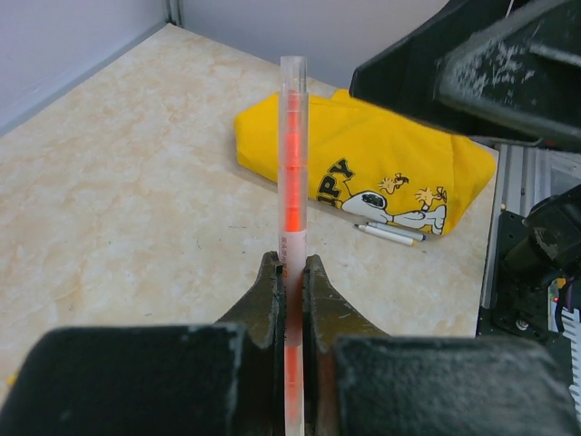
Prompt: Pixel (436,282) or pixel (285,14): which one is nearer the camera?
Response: pixel (436,282)

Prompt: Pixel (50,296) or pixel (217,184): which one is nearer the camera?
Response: pixel (50,296)

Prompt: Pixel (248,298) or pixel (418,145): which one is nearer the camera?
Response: pixel (248,298)

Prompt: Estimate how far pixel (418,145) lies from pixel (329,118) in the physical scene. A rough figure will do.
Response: roughly 14cm

